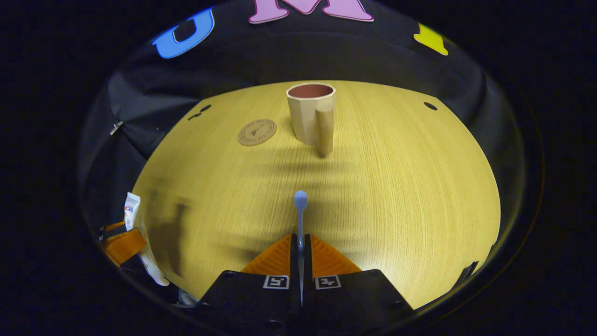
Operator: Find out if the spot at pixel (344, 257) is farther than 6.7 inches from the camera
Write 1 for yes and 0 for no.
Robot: 0
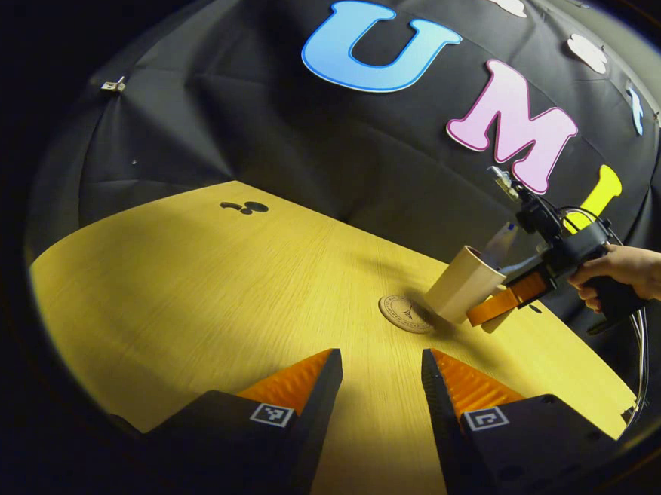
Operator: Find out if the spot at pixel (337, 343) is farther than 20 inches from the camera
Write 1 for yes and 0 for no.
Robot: 0
